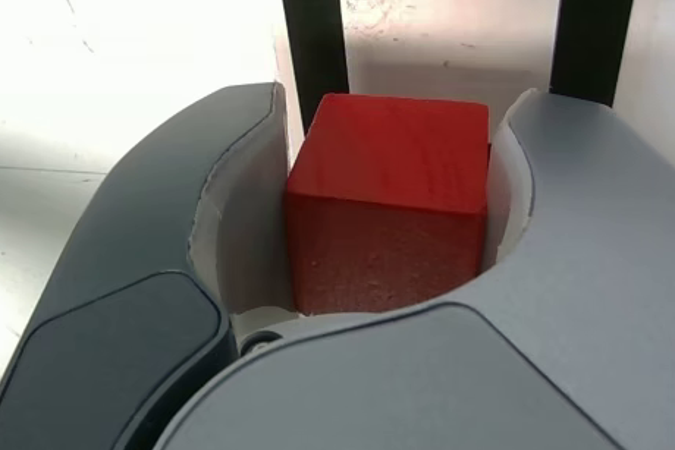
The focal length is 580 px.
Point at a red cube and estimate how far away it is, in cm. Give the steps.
Position in the image: (386, 181)
Edges: (285, 202), (484, 210)
Apparent span = √((484 - 285)² + (210 - 202)²) = 199 px
Actual span ≈ 3.8 cm
Depth = focal length · actual span / apparent span = 580 · 3.8 / 199 = 11.1 cm
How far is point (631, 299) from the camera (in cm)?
6.2
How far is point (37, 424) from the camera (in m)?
0.061
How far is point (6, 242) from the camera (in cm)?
30.0
